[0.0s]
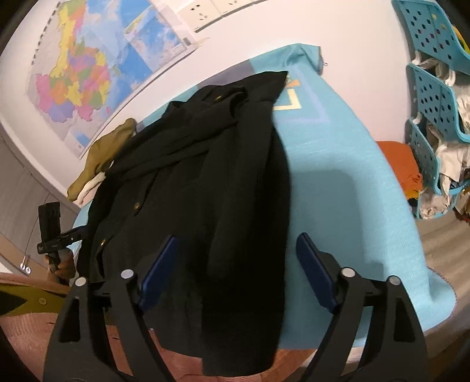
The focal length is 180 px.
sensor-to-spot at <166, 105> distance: 50 cm
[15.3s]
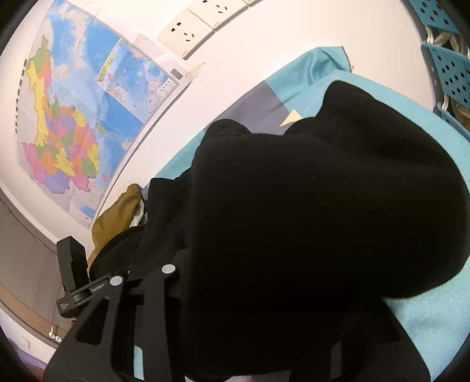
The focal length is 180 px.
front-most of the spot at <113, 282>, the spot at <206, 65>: the spot at <113, 282>
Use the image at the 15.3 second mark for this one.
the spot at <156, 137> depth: 39 cm
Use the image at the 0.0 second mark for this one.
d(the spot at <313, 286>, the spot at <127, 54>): 66 cm
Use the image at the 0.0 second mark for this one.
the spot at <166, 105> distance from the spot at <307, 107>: 46 cm
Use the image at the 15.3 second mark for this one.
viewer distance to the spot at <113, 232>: 38 cm
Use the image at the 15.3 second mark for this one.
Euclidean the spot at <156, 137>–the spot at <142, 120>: 6 cm
